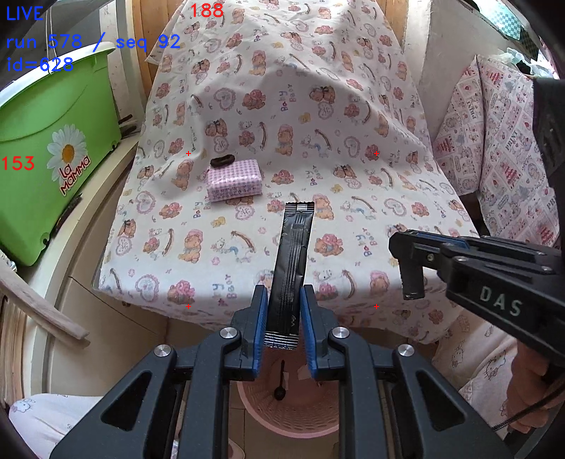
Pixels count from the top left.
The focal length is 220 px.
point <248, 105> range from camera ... 26.8 cm
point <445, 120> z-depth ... 39.9 cm
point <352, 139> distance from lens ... 31.5 cm
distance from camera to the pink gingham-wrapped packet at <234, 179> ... 27.0 cm
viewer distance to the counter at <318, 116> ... 28.7 cm
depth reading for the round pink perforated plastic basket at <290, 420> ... 31.7 cm
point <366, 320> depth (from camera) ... 40.9 cm
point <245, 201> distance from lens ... 28.5 cm
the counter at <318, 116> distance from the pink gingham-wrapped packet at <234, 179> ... 15.7 cm
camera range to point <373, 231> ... 25.2 cm
